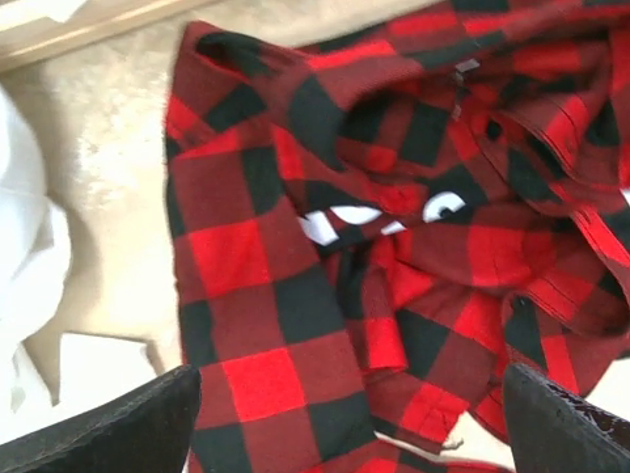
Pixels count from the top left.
- Suppose the image is cut down the middle and the two halves trade places. Would the part of the large white garment seen at column 9, row 229 then sit in the right-hand half?
- Yes.
- To centre the plaid cloth seen at column 533, row 173, which direction would be productive to pan, right or left?
- Right.
